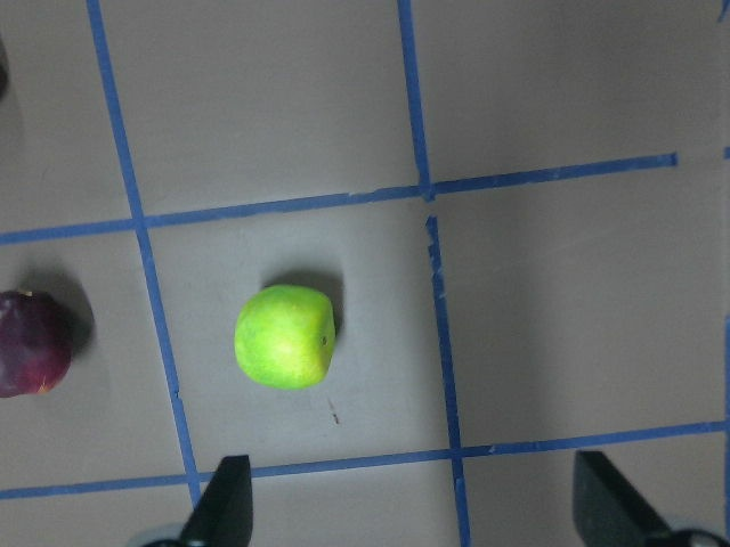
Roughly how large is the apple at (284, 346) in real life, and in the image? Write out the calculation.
Physical size ≈ 7.8 cm
Opposite edges: (284, 285), (284, 389)
Apparent size = 389 - 285 = 104 px
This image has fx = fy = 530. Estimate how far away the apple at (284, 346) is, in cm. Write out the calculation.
Distance = focal length * physical size / apparent size = 530 * 7.8 / 104 = 39.8 cm
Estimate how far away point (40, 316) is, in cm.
41.1
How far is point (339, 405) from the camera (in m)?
0.469
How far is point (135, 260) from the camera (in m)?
0.446
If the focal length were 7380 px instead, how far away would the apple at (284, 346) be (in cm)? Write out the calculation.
Distance = focal length * physical size / apparent size = 7380 * 7.8 / 104 = 553.5 cm
